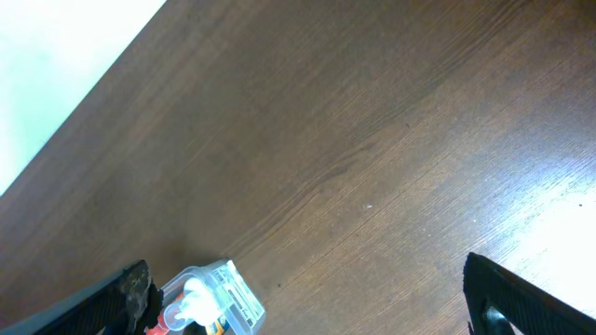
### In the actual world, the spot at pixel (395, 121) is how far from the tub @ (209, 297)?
approx. 33.5 centimeters

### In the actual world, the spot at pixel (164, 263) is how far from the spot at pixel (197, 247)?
approx. 7.0 centimeters

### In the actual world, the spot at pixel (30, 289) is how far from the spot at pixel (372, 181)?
approx. 66.2 centimeters

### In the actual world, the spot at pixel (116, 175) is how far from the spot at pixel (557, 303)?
approx. 59.4 centimeters

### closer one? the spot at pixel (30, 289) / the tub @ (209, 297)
the tub @ (209, 297)

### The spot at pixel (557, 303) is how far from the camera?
approx. 6.2 centimeters

